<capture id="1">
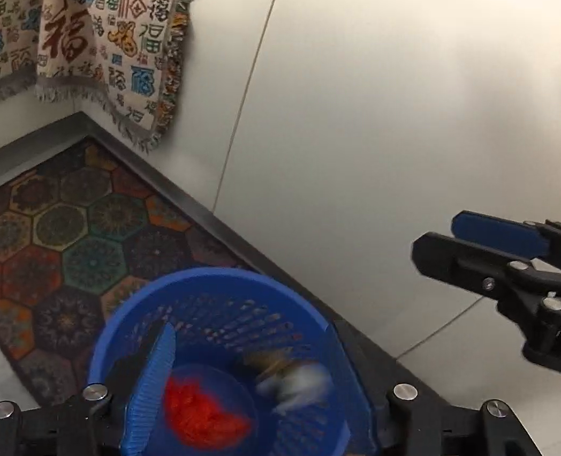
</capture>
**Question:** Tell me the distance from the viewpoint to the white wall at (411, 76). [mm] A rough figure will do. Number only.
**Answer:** 304

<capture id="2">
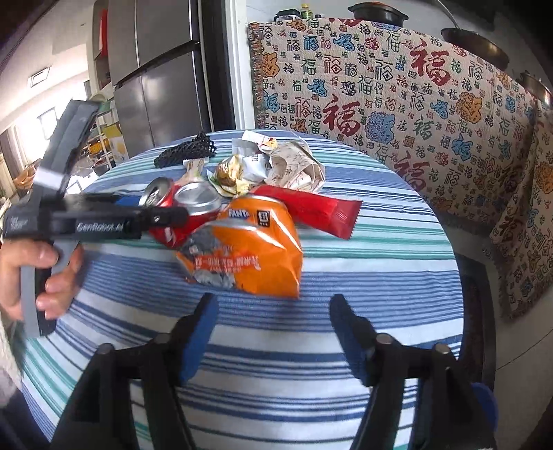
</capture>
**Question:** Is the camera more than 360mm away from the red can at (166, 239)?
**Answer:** no

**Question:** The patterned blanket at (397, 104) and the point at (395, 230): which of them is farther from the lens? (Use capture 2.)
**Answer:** patterned blanket at (397, 104)

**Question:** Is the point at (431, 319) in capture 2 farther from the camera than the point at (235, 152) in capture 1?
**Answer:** no

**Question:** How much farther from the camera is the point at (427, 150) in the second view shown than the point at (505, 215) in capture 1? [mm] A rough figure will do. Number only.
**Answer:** 181

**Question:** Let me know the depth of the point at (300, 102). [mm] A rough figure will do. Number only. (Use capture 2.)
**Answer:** 575

